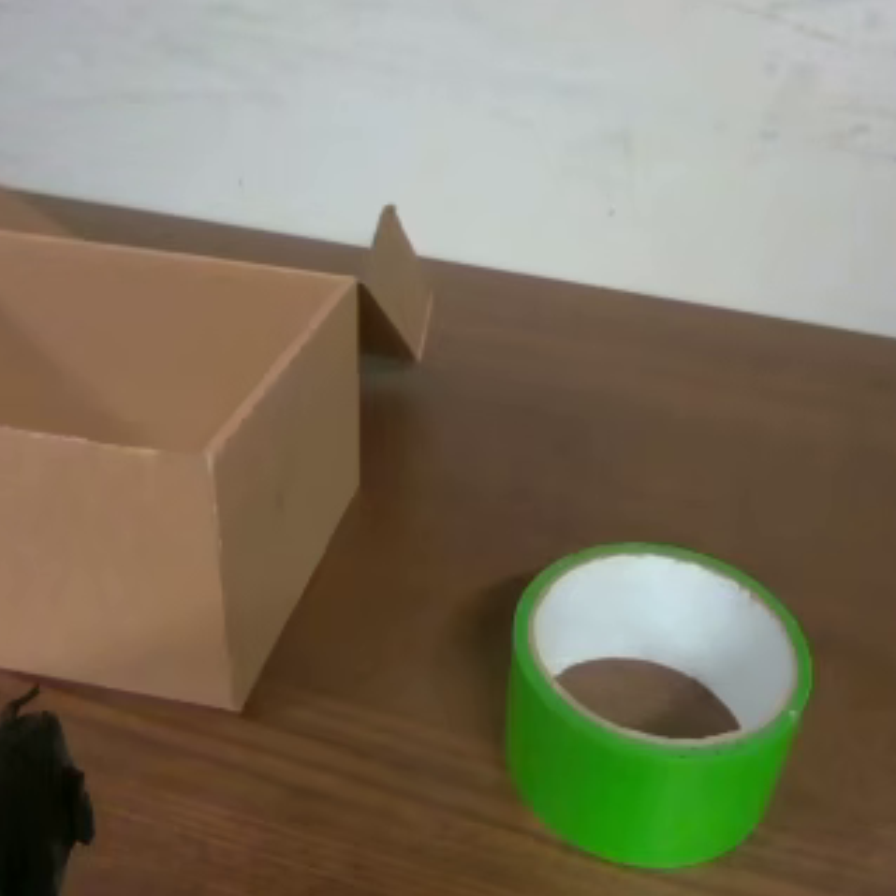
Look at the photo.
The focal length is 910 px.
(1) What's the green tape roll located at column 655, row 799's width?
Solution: My estimate is 8.1 cm.
